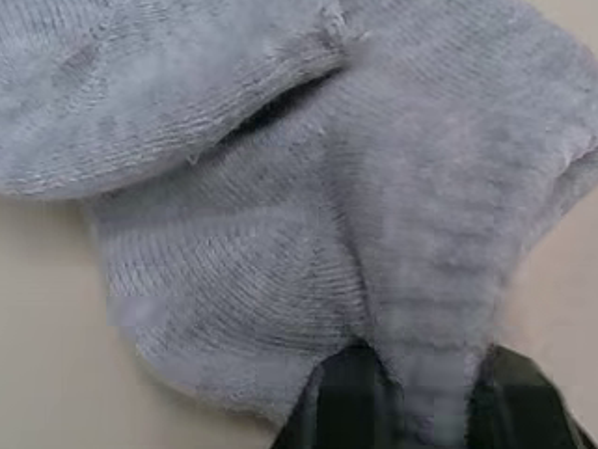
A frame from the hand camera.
Query: Find the distance between pixel 231,433 and the camera. Give it in inches. Answer in JSON.
Result: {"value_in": 4.1}
Query: In terms of distance from the camera, does pixel 453,313 exceed pixel 235,205? Answer in JSON.
Result: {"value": false}
Query: the depth at pixel 561,440, in inches? Answer in JSON.
Result: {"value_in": 2.6}
